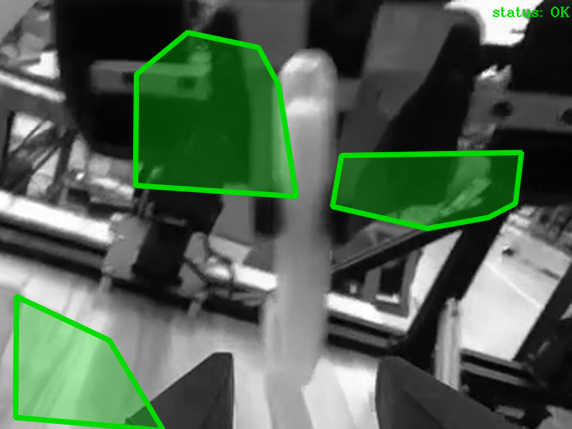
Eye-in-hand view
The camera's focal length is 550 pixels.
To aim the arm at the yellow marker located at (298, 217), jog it 0.3 cm to the left and 3.0 cm up.
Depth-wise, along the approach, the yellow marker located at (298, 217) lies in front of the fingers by 1.6 cm.
